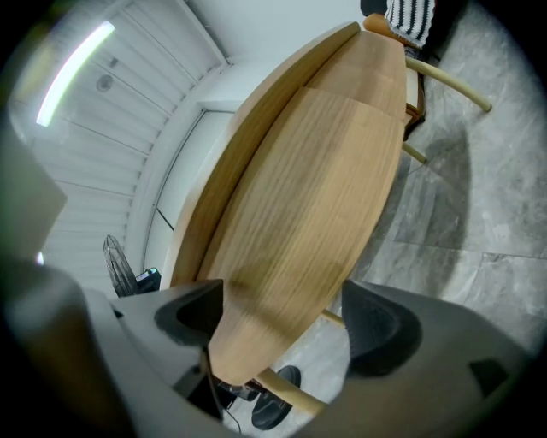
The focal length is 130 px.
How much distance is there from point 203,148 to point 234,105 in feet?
2.237

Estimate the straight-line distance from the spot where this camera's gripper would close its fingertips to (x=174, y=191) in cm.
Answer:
209.9

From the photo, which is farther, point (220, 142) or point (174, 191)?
point (174, 191)

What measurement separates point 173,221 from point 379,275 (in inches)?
84.53

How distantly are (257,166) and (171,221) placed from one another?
2.044 metres

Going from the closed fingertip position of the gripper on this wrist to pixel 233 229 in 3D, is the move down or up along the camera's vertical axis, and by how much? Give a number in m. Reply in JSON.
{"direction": "up", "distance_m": 0.044}

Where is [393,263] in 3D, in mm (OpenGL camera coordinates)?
(534, -205, -456)

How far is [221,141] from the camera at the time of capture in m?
0.082

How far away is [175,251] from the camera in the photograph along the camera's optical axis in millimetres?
94

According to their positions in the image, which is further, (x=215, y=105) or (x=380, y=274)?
(x=215, y=105)

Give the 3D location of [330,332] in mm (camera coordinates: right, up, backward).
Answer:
(303, -646, -561)

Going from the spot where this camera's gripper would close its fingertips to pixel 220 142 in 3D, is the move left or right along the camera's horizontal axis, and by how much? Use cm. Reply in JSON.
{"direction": "left", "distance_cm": 3.6}

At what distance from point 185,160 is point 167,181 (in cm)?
48.8

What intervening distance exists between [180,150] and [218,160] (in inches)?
93.84

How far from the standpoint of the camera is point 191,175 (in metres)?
1.480

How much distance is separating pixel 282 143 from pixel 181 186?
197.9 centimetres

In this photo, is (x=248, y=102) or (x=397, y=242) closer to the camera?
(x=248, y=102)

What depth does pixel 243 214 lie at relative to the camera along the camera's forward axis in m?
0.094

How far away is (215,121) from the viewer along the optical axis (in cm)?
148.3

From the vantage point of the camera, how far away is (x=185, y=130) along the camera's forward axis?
1.578 metres

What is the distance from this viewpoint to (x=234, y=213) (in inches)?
3.74

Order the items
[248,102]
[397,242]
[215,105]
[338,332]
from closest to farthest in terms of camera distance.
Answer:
[248,102]
[397,242]
[338,332]
[215,105]

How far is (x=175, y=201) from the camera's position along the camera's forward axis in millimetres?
1526

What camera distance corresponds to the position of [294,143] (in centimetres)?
8.7

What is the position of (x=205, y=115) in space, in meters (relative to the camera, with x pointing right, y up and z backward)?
(-1.137, 1.648, -1.587)

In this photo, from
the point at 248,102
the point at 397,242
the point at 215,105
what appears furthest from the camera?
the point at 215,105

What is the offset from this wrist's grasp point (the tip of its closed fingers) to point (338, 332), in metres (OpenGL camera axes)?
(0.341, -0.570, -0.425)
